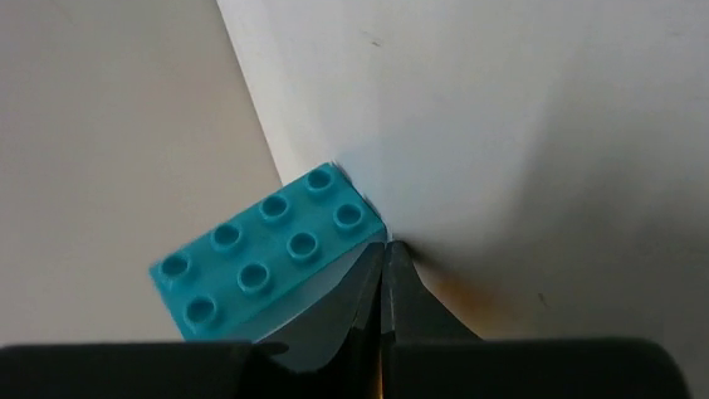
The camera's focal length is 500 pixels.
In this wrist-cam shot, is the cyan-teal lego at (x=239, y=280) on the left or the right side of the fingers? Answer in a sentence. In this image, the cyan-teal lego at (x=239, y=280) sits on the gripper's left.
